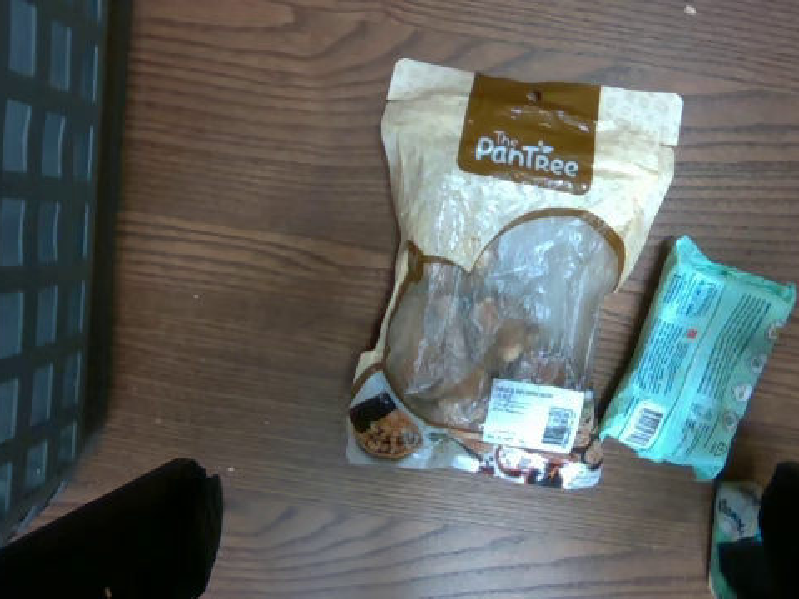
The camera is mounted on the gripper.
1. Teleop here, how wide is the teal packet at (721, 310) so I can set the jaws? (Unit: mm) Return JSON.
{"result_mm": 71}
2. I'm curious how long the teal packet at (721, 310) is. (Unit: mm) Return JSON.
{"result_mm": 116}
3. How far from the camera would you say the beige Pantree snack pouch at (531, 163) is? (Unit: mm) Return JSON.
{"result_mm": 280}
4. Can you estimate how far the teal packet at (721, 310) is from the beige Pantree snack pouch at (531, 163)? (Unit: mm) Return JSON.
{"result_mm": 130}
